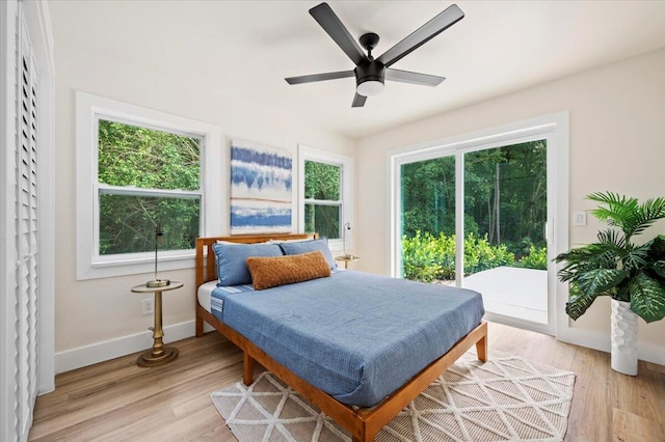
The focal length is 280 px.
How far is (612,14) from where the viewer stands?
6.14ft

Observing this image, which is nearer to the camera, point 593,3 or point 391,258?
point 593,3

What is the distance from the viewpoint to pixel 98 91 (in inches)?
92.4

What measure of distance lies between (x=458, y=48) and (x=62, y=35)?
2.98 m

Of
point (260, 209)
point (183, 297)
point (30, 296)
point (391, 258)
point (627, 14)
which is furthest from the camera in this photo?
point (391, 258)

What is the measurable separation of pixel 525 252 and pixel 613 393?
1.48 m

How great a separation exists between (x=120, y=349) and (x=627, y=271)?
3958mm

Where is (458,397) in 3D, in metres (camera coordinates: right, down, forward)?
(0.82, 1.15, 1.84)

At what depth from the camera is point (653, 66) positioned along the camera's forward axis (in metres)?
2.30

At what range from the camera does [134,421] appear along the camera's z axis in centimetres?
165

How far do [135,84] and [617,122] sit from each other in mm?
4245

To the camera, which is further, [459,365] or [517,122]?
[517,122]

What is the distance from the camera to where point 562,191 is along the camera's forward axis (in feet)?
8.93

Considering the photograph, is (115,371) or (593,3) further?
(115,371)

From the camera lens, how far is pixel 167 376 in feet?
6.95

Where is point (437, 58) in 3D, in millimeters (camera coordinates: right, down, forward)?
(884, -1363, 2371)

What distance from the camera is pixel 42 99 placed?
1.95 metres

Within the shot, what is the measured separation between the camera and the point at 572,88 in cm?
267

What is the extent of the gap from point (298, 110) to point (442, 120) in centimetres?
182

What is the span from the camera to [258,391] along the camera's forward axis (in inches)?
75.6

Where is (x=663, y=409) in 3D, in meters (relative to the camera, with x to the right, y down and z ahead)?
(2.02, 1.15, 1.72)

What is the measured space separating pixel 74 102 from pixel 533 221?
4.37 metres

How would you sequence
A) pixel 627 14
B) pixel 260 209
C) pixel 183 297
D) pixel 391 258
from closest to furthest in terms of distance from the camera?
pixel 627 14, pixel 183 297, pixel 260 209, pixel 391 258
